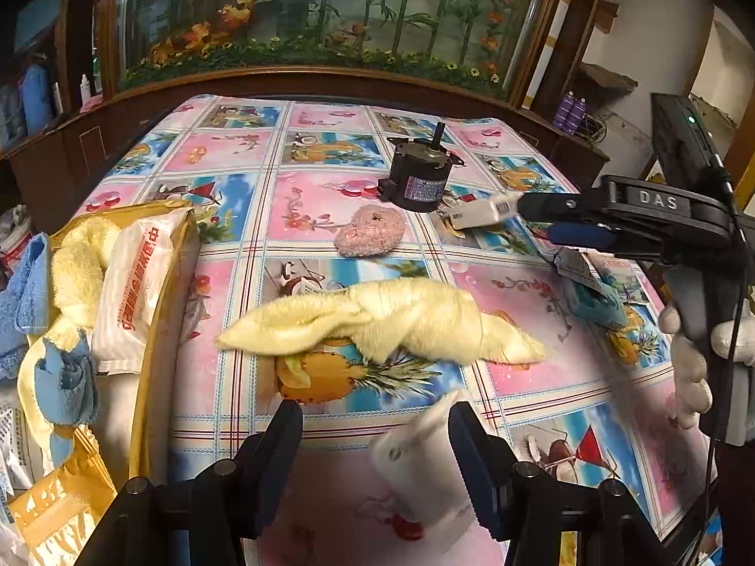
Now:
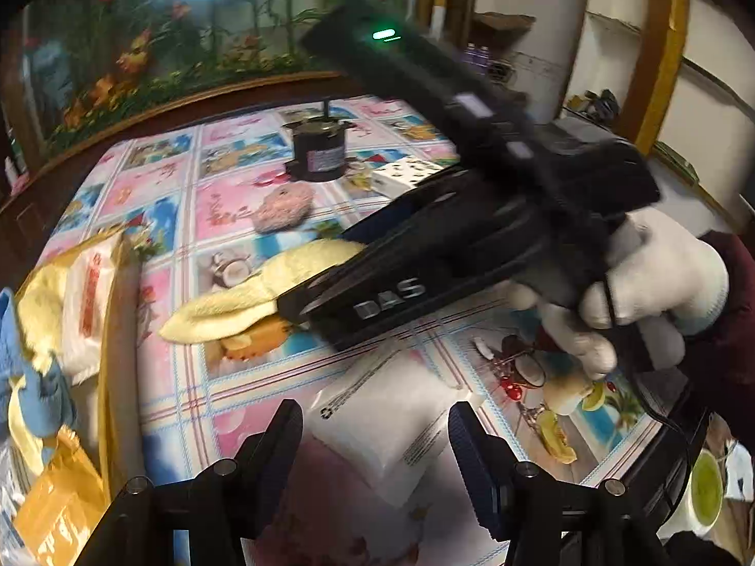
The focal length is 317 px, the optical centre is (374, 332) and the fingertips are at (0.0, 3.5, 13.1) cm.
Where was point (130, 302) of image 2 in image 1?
[182, 287]
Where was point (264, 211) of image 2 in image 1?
[356, 235]
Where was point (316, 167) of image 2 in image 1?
[412, 195]
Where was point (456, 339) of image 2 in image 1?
[513, 434]
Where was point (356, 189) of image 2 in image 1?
[447, 231]
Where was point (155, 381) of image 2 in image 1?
[194, 394]
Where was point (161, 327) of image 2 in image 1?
[212, 332]
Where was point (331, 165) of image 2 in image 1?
[428, 198]
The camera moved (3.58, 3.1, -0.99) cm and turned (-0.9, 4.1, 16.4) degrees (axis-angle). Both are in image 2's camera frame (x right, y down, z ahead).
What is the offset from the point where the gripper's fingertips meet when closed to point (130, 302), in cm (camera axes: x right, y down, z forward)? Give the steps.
Match in image 1: (182, 287)
Lens distortion: too large to triangulate
Depth by eye ≈ 17.5 cm
Right of the camera ≈ -17.3 cm
Down from the camera ≈ -2.1 cm
Offset = (right, down, depth) - fingertips = (-17.3, -2.1, 17.5) - (0.0, 3.5, 13.1) = (-17.3, -5.6, 4.4) cm
Between the fingers? no
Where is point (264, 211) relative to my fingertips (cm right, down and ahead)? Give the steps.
Match in image 1: (356, 235)
Lens distortion: too large to triangulate
Depth by eye ≈ 22.8 cm
Right of the camera ≈ -8.7 cm
Down from the camera ≈ -9.6 cm
Offset = (right, down, depth) - fingertips = (-8.7, -9.6, 22.8) - (0.0, 3.5, 13.1) = (-8.7, -13.1, 9.7) cm
Between the fingers? no
